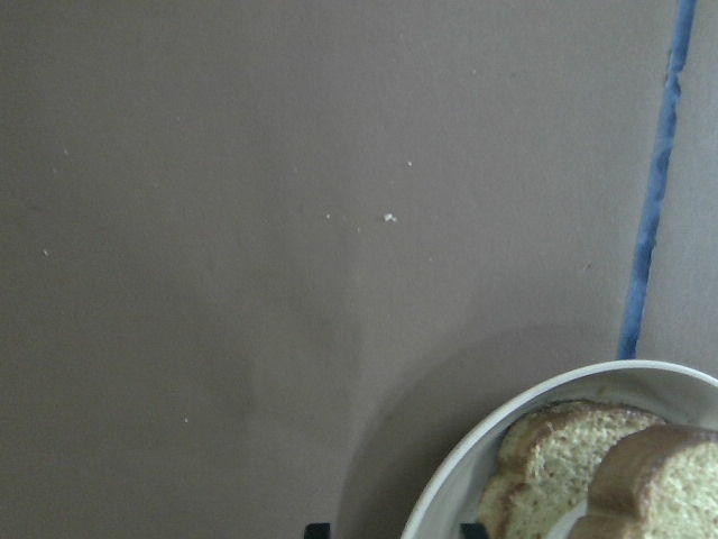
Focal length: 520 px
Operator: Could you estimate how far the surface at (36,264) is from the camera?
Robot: About 18 cm.
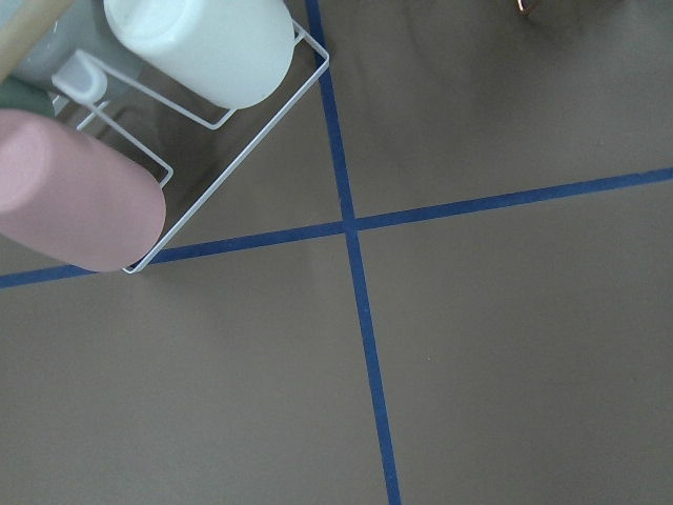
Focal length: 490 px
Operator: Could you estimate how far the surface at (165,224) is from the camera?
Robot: About 36 cm.
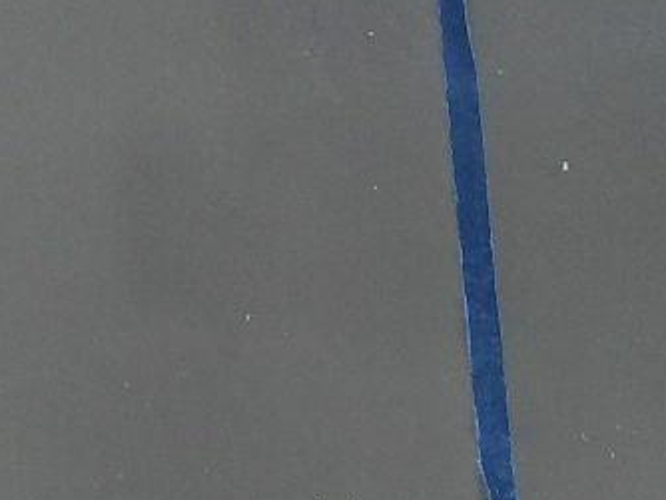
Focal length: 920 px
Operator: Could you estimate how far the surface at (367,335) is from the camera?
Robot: About 28 cm.
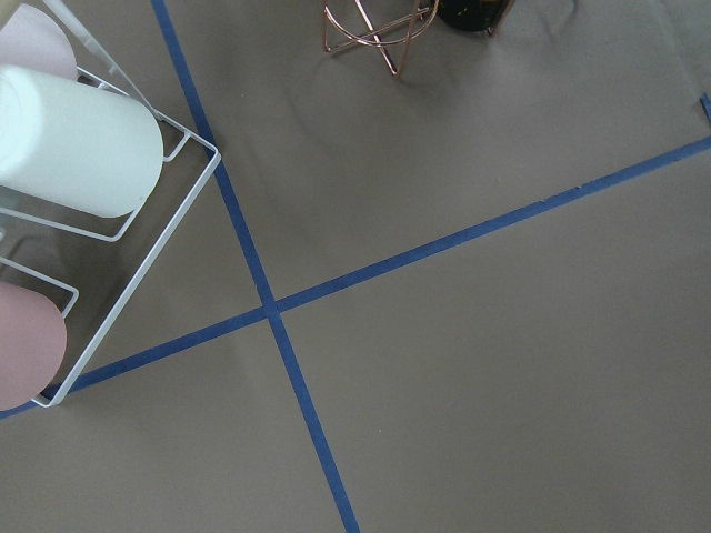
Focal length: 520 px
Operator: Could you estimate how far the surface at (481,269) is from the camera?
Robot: About 41 cm.
